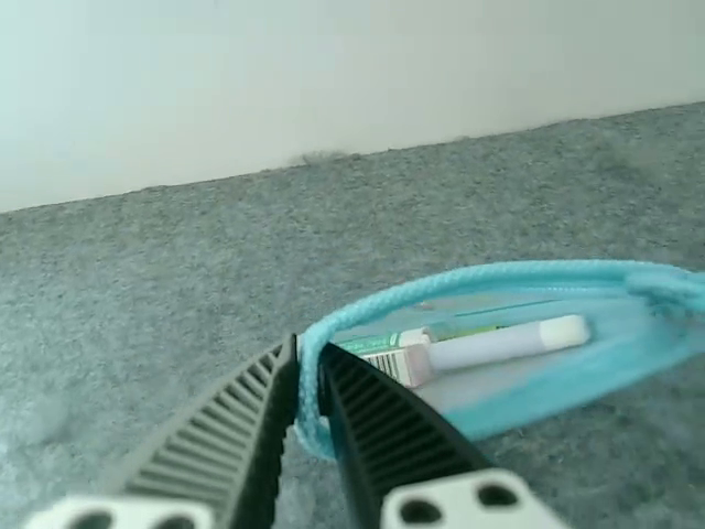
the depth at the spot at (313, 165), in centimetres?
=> 49.0 cm
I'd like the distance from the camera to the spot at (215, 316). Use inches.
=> 14.8 in
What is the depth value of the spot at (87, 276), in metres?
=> 0.415 m
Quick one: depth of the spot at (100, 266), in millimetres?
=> 423 mm
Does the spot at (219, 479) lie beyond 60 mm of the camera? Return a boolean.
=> True
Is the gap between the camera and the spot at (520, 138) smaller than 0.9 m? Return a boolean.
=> True
